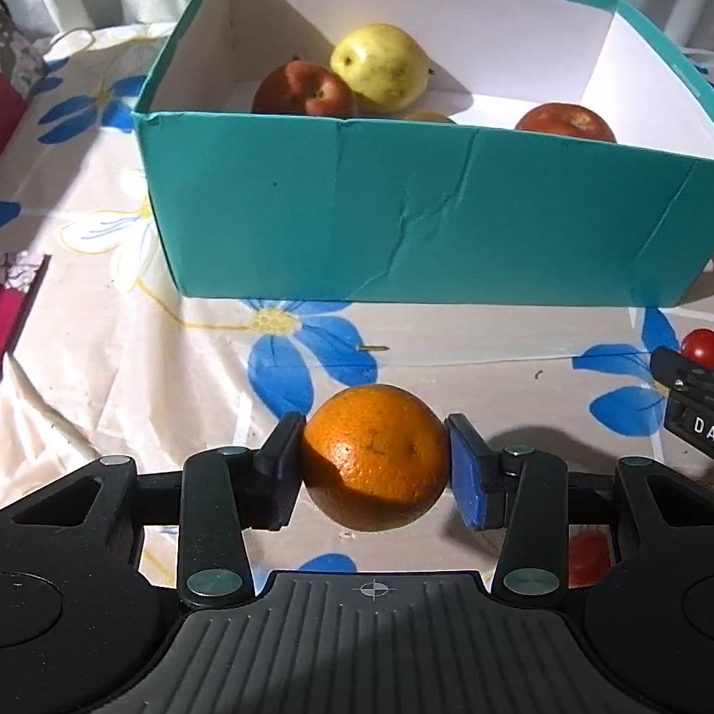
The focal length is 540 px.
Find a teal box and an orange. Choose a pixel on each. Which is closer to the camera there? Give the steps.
Teal box: pixel (269, 206), depth ≈ 21.1 cm
Orange: pixel (376, 452), depth ≈ 11.8 cm
Compare the depths: 11.8 < 21.1
Closer: orange
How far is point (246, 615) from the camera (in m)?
0.056
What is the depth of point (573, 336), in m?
0.269
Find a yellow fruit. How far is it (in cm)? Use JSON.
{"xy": [384, 67], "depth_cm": 32.3}
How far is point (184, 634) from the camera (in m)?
0.051
